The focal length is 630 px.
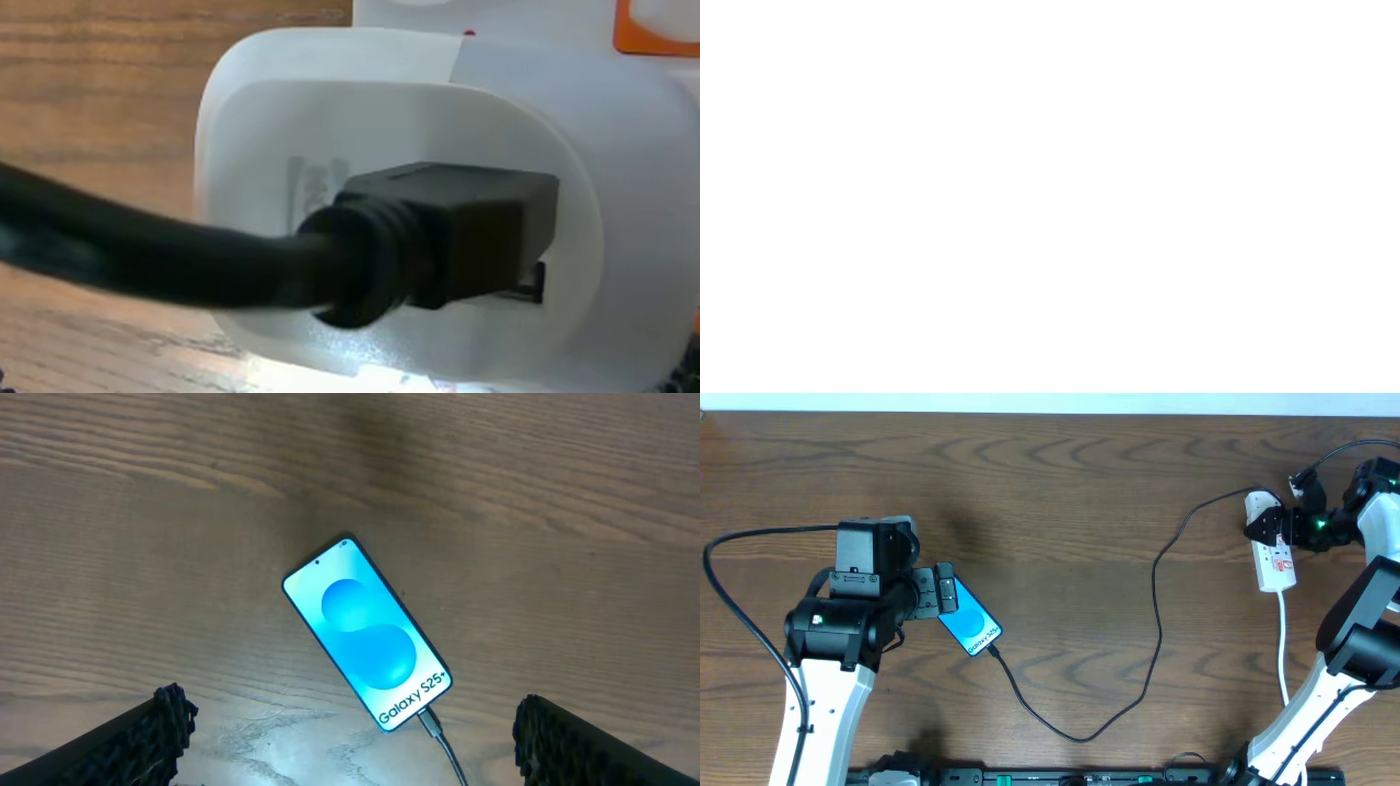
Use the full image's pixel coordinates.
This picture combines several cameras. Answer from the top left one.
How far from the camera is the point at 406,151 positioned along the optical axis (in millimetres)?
76

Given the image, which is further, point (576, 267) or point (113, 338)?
point (113, 338)

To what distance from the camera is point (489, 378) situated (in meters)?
0.08

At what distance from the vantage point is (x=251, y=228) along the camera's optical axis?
86 millimetres

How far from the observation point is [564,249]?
7.2 cm

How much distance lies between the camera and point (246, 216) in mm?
86

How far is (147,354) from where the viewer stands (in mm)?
171

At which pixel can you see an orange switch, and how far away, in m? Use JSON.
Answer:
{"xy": [697, 2], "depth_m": 0.095}

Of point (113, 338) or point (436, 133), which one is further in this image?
point (113, 338)

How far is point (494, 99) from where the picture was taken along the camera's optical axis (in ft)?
0.23

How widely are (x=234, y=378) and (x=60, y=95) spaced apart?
0.300 ft

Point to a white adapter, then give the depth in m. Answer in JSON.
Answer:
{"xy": [446, 109], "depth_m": 0.073}

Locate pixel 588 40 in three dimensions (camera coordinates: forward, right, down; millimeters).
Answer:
(98, 36, -24)

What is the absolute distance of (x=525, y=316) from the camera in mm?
75

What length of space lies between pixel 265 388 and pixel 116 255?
5.37 inches

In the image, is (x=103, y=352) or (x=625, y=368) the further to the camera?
(x=103, y=352)

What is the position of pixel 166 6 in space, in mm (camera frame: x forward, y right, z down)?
(152, -46, -48)

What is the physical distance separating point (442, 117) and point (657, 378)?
0.129ft

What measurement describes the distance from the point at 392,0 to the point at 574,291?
0.06 metres
